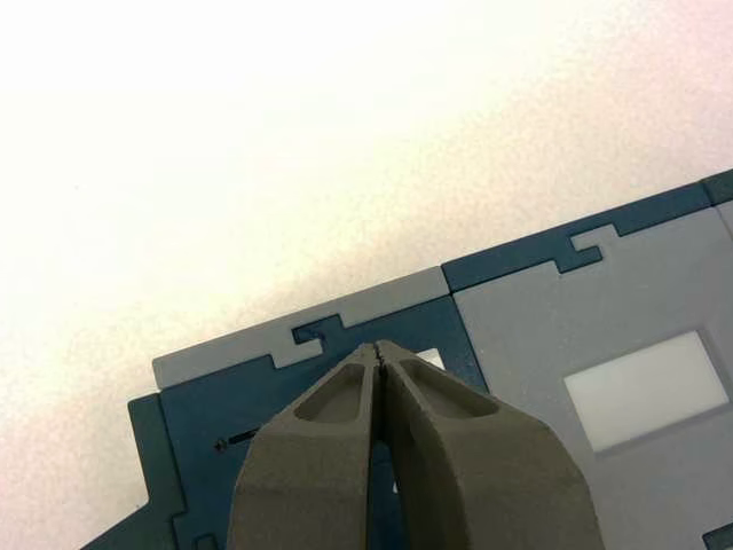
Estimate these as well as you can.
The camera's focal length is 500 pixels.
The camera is 24.8 centimetres above the tabletop.
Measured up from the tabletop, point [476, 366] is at 8.7 centimetres.
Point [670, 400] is 8.5 centimetres above the tabletop.
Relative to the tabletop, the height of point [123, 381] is 0.0 centimetres.
